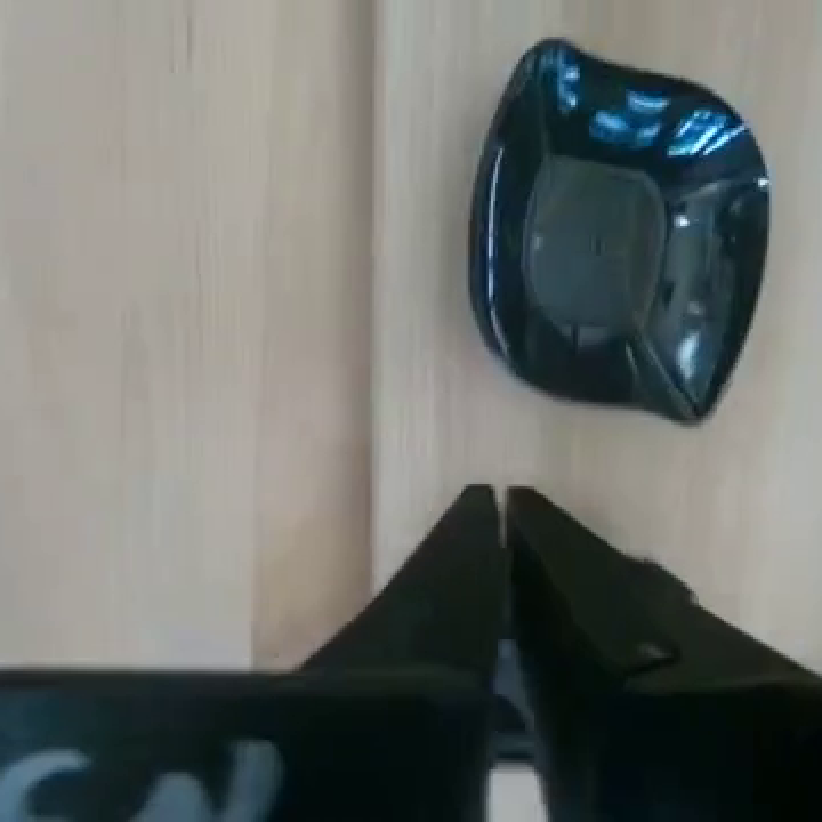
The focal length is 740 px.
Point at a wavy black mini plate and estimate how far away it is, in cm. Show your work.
Pixel: (622, 234)
Opposite edges: (570, 398), (662, 77)
Apparent size = √((662 - 570)² + (398 - 77)²) = 334 px
True size ≈ 9.7 cm
Distance from the camera = focal length × true size / apparent size = 740 × 9.7 / 334 = 21.5 cm
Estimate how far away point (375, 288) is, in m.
0.270
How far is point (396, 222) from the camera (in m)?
0.265
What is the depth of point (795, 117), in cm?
27.0
